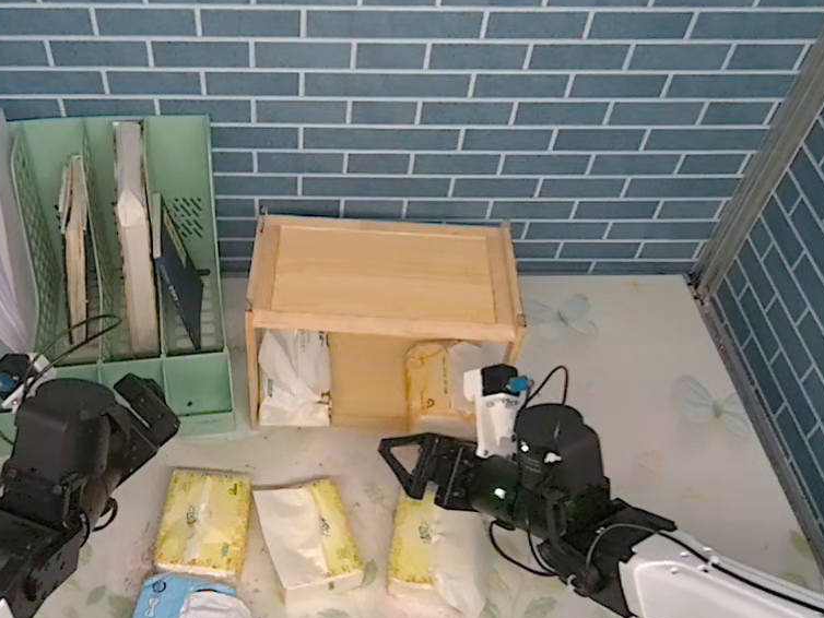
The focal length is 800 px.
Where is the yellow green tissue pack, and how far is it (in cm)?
(201, 526), 91.9 cm
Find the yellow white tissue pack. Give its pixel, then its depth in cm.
(310, 541), 91.0 cm
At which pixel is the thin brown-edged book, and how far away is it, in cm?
(75, 190), 103.1 cm
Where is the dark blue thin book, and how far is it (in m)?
(183, 285), 1.044 m
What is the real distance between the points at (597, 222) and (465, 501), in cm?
61.2
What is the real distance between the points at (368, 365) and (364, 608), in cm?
33.3
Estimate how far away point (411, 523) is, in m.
0.930
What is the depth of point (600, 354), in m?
1.175
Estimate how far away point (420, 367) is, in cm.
105.0
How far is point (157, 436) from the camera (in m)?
0.708
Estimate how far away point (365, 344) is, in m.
1.107
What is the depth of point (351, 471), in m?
1.021
